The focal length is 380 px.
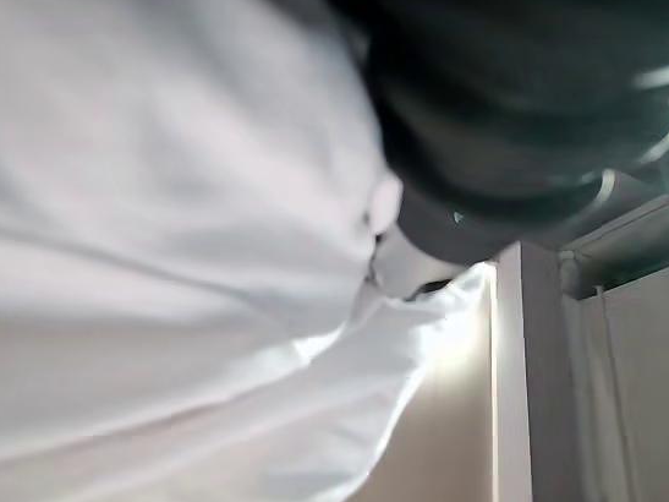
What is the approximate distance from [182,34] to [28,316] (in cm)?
6.0

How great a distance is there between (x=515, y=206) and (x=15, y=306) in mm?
111

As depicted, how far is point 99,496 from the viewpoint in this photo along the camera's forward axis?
9.9cm

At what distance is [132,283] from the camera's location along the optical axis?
0.084 meters

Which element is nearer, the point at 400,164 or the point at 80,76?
the point at 80,76

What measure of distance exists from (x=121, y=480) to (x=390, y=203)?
0.340 ft

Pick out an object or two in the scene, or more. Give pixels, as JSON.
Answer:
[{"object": "white cloth", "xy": [144, 247]}]

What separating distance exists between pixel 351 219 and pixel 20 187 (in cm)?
6.3

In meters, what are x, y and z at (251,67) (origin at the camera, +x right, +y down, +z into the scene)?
(-0.014, -0.031, 0.069)

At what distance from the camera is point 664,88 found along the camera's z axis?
6.8 centimetres

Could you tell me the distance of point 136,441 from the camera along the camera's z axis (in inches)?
3.90

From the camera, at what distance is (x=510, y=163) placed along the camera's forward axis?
8.0 centimetres

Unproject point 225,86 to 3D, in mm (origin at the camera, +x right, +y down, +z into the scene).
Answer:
(-19, -28, 69)

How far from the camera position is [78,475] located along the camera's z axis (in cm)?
9.3

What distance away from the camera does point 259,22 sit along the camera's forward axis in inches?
2.59

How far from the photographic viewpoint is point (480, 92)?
0.234 ft
